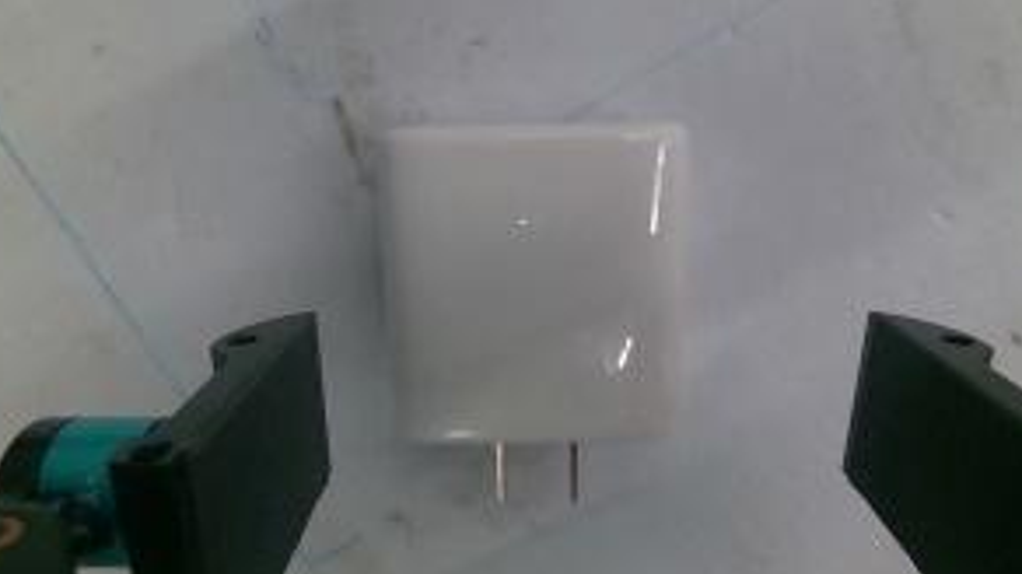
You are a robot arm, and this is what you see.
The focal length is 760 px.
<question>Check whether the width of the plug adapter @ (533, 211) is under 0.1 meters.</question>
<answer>yes</answer>
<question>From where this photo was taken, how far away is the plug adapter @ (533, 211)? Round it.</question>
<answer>about 0.11 meters</answer>
